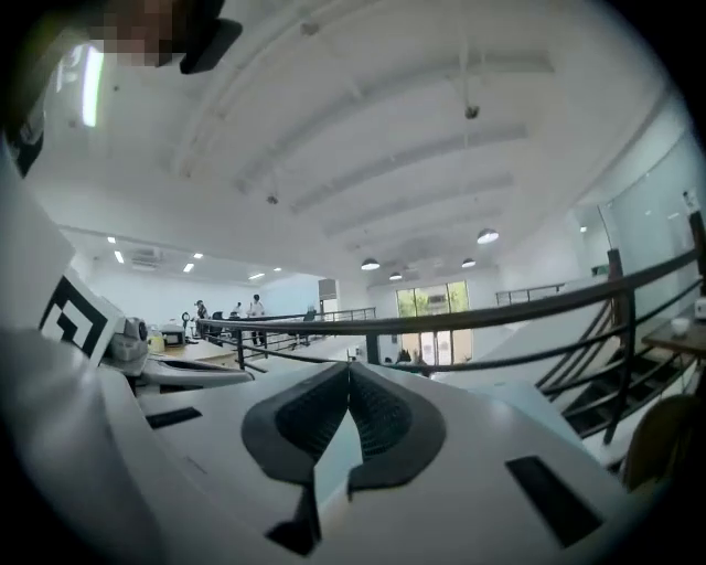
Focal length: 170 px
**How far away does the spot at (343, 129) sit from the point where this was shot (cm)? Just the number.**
229.4

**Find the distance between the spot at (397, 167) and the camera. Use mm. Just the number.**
3113

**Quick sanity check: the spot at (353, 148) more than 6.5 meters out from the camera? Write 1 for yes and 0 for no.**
0

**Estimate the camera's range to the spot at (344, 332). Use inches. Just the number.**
35.2

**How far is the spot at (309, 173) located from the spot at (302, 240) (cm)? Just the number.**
218.4

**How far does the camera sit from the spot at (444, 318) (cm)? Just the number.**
66.5

